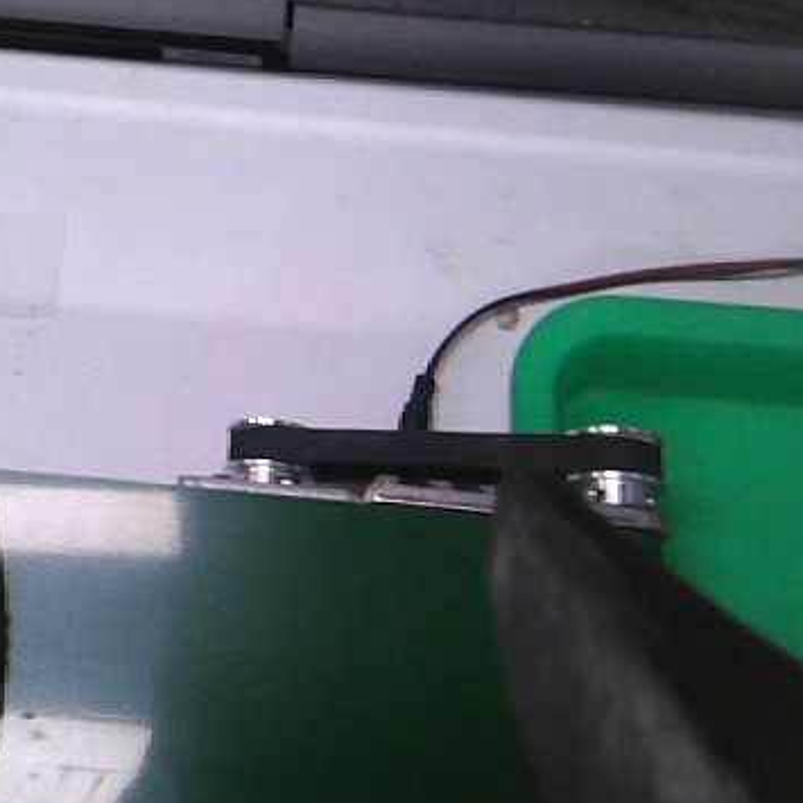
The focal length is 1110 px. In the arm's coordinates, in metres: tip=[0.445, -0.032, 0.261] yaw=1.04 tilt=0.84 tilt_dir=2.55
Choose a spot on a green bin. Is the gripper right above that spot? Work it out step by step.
Green bin: pixel (788, 467)
Going straight down, the gripper lands at: (217, 721)
Offset right in the image: about 0.185 m
Offset up in the image: about 0.080 m
Image right, in the arm's axes = (cos(yaw), sin(yaw)) = (cos(1.04), sin(1.04)) = (0.506, 0.862)
Image up, in the arm's axes = (-sin(yaw), cos(yaw)) = (-0.862, 0.506)
Move = offset right * image right + offset up * image up = 0.185 * (0.506, 0.862) + 0.080 * (-0.862, 0.506) = (0.025, 0.200) m
Goal = tip + move = (0.445, -0.032) + (0.025, 0.200) = (0.470, 0.168) m
Distance to move = sqrt(0.025^2 + 0.200^2) = 0.202 m
Lined up (within 0.02 m)? 0.202 >= 0.02, so no
